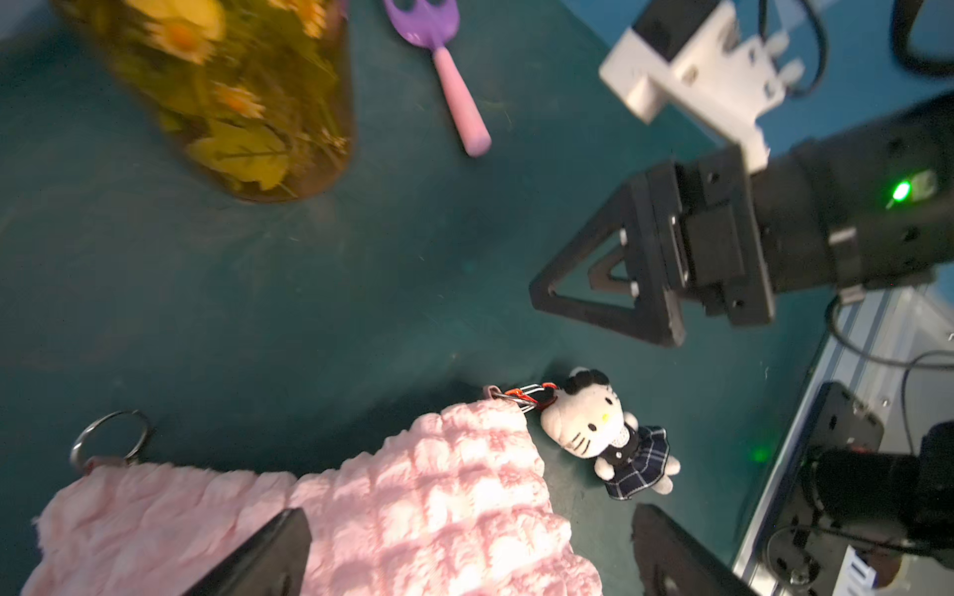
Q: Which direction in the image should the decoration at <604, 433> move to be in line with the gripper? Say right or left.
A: left
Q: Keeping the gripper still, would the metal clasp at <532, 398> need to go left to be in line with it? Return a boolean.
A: true
